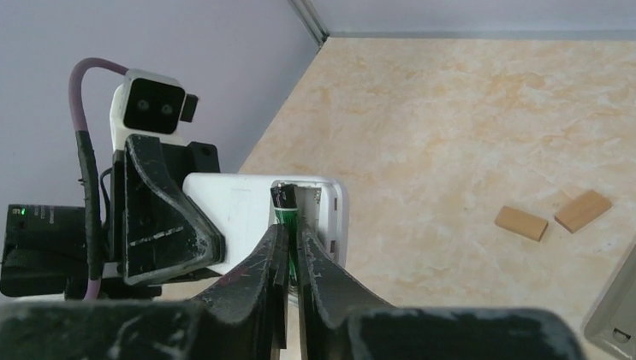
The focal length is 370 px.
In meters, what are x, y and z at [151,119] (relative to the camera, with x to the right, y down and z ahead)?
(-0.128, -0.046, 0.276)

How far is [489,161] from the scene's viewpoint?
0.523 metres

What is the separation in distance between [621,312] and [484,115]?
0.998 feet

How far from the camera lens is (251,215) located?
17.2 centimetres

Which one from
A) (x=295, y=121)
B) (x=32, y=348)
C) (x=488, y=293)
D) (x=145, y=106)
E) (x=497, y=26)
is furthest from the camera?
(x=295, y=121)

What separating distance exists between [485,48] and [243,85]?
18.79 inches

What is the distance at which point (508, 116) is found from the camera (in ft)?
1.784

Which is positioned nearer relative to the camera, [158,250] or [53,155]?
[158,250]

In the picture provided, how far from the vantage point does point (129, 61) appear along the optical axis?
24.48 inches

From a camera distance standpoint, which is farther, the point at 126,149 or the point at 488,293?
the point at 488,293

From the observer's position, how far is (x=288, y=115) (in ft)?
2.588

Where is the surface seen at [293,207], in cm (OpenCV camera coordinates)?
(-1.0, 1.1, 14.8)

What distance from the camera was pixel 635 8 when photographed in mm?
502

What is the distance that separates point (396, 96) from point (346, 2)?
0.860 feet

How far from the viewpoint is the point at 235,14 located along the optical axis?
0.746m

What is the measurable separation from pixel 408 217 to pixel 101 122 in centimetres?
53.1

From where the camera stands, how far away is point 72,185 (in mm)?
606

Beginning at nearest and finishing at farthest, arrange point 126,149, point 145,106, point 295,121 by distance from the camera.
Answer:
point 126,149 → point 145,106 → point 295,121

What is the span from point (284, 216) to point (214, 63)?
2.212ft

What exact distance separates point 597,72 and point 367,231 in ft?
1.250

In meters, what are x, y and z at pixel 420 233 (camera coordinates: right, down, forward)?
(0.141, 0.073, 0.517)

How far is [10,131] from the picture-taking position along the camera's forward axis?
527 mm

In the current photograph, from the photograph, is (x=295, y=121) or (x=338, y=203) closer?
(x=338, y=203)
